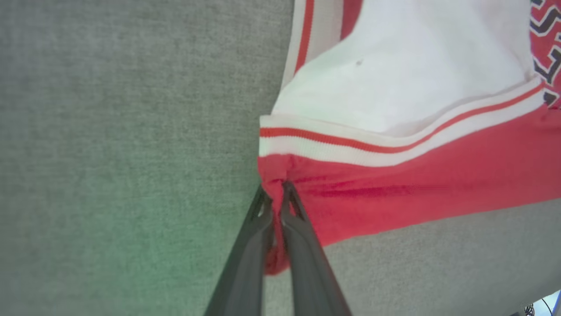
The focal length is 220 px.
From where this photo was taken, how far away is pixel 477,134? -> 5.2 inches
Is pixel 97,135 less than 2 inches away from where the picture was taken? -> no
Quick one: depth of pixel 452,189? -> 5.2 inches
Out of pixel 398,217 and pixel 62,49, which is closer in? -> pixel 62,49
